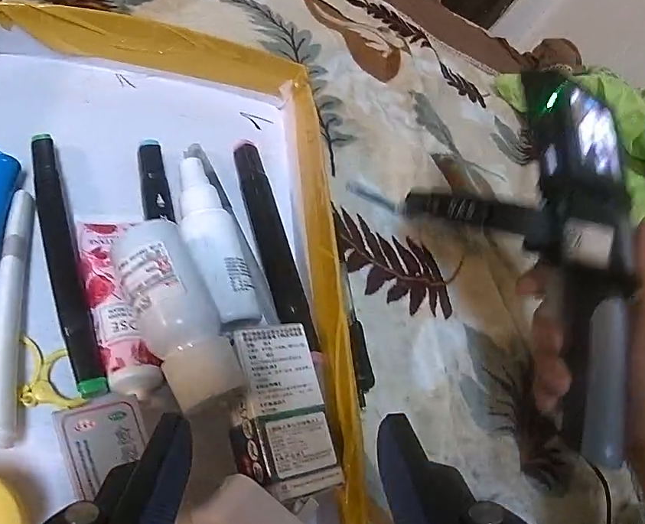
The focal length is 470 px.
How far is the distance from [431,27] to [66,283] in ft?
2.00

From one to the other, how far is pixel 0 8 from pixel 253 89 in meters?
0.18

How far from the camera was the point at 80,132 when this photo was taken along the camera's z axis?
24.2 cm

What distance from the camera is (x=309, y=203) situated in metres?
0.27

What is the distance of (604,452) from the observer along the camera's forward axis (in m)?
0.20

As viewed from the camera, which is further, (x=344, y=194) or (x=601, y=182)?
(x=344, y=194)

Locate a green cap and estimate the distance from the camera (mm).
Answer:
(92, 388), 169 mm

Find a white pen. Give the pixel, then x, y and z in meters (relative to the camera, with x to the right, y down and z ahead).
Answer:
(8, 319), at (-0.132, 0.022, 0.166)

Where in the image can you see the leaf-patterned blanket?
[412, 105]

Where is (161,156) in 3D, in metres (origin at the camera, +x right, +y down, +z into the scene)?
(-0.089, -0.060, 0.249)

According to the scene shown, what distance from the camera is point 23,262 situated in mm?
183

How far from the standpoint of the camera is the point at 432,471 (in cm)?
8.7

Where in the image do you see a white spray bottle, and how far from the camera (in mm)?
[212,247], 217 mm

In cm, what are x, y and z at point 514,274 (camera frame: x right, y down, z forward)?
(17.1, 0.9, 39.6)

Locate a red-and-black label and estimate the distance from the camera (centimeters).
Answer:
[253,459], 17.8 centimeters

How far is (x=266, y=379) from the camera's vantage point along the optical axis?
19.0 centimetres

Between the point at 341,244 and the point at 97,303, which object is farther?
the point at 341,244

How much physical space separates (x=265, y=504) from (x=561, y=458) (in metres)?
0.26

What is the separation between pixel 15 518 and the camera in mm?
118

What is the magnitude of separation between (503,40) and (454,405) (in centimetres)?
67.8

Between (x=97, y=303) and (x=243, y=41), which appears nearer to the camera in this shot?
(x=97, y=303)

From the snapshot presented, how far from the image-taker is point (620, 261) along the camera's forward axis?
196mm

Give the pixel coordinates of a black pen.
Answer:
(361, 353)
